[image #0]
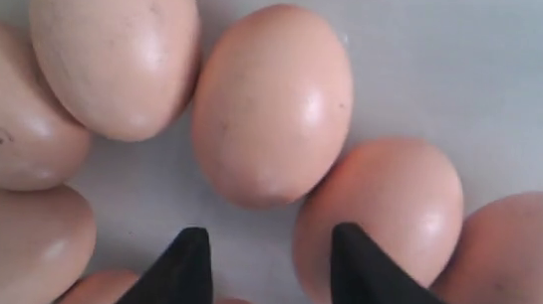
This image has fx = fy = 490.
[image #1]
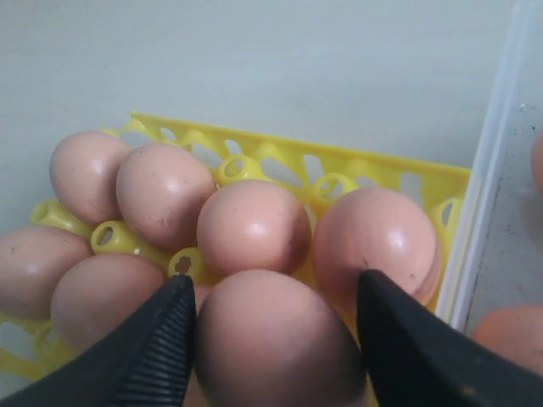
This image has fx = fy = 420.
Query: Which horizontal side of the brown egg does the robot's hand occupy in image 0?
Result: right
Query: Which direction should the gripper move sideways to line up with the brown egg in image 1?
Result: left
